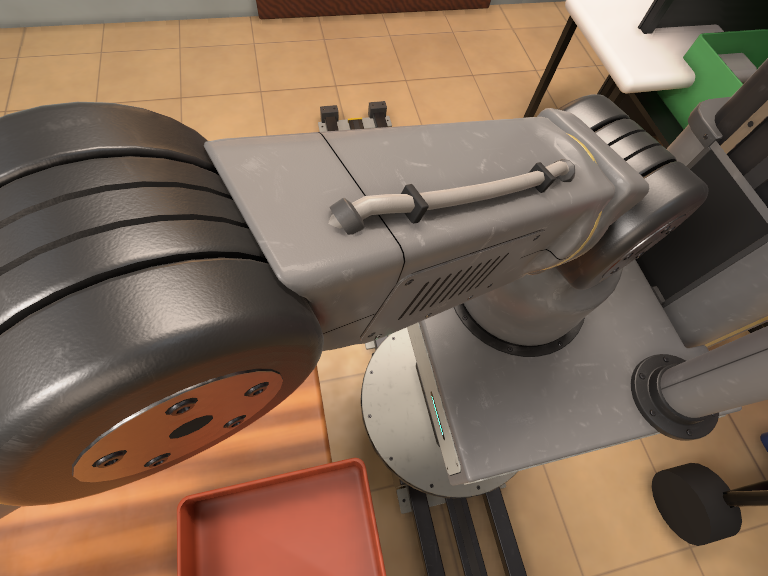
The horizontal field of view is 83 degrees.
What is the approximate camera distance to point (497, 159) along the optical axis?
0.692 ft

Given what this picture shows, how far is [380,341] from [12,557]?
37.75 inches

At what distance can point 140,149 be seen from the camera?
0.124 meters

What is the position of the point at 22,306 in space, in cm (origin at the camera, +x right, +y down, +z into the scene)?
(-8.1, 0.4, 9.7)

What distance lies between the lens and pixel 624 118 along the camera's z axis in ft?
1.060

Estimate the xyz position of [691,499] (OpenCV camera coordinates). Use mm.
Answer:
(770, 529, 1079)

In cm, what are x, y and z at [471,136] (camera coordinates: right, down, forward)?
(4.4, -7.5, 21.4)

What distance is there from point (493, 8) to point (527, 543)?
7.913 feet

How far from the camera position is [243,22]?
2026mm

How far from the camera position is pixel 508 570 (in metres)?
1.071

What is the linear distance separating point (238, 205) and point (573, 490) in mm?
1351

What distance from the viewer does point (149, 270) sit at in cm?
10.3

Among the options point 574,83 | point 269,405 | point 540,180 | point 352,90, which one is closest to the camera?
point 269,405

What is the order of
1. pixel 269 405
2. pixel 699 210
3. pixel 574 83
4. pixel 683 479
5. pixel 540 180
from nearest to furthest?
pixel 269 405 → pixel 540 180 → pixel 699 210 → pixel 683 479 → pixel 574 83

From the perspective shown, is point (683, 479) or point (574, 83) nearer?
point (683, 479)

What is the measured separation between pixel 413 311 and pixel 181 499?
0.416 metres

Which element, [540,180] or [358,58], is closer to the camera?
[540,180]

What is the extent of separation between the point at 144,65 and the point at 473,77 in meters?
1.440

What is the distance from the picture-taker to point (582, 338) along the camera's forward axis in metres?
0.479

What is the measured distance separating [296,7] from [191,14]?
481 millimetres

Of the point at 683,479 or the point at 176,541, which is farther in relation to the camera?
the point at 683,479

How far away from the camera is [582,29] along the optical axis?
141.0 centimetres

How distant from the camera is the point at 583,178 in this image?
0.233 meters
